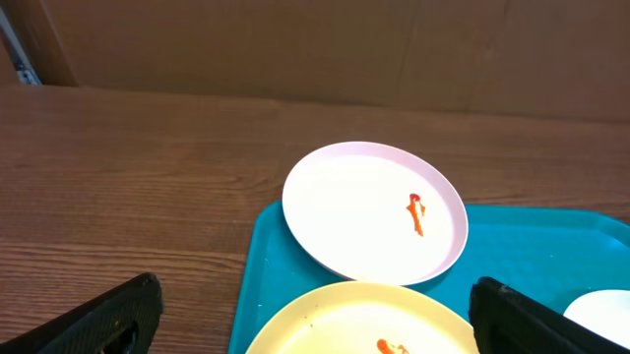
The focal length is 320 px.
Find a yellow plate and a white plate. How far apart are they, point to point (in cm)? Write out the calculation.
Yellow plate: pixel (350, 314), depth ≈ 25.1 cm
White plate: pixel (352, 181), depth ≈ 36.4 cm
Difference in the image plane ≈ 10.4 cm
Depth difference = 36.4 − 25.1 = 11.3 cm
Distance = √(difference in the image plane² + depth difference²) = √(10.4² + 11.3²) = 15.4 cm
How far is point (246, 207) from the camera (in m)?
0.353
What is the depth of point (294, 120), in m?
0.536
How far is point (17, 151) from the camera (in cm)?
40.7
